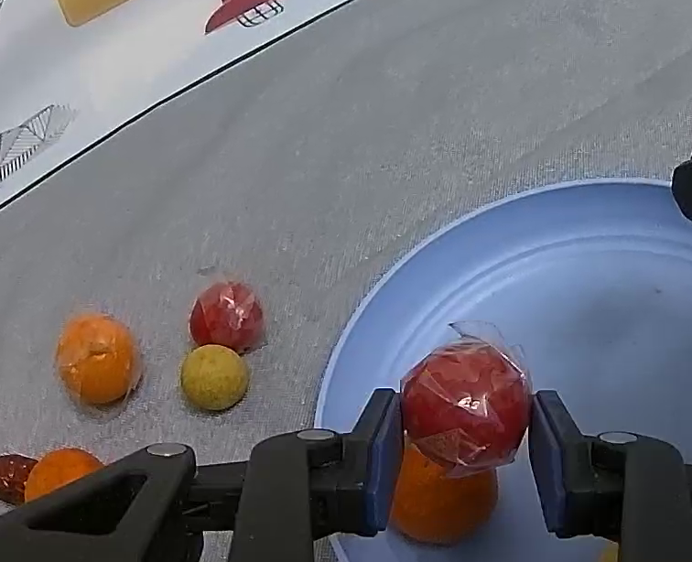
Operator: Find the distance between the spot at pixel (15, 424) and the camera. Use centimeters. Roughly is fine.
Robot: 29 cm
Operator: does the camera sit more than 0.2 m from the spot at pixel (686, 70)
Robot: yes
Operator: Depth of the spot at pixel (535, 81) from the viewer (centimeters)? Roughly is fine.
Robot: 34 cm
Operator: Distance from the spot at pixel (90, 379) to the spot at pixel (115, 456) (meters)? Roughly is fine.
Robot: 0.03 m
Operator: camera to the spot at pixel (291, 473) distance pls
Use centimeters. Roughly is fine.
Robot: 10 cm
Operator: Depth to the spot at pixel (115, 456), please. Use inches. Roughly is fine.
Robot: 11 in
